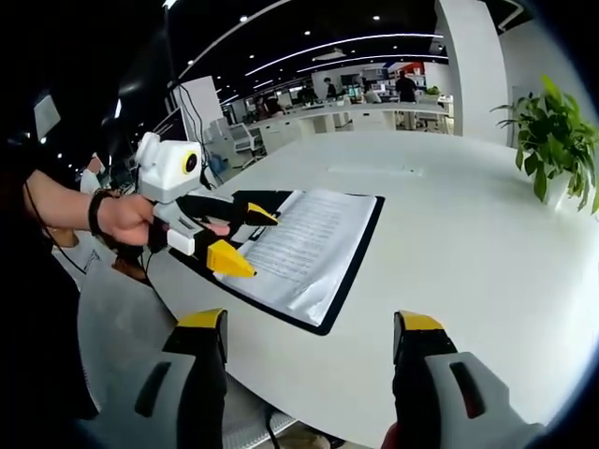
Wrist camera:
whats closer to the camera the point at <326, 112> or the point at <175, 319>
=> The nearer one is the point at <175, 319>.
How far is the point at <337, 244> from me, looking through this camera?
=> Roughly 0.318 m.
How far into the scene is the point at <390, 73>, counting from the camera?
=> Roughly 3.424 m.
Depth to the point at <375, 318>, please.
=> 0.211 m, roughly.
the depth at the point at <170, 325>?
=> Somewhere near 0.267 m.
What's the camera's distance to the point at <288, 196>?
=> Around 0.483 m.
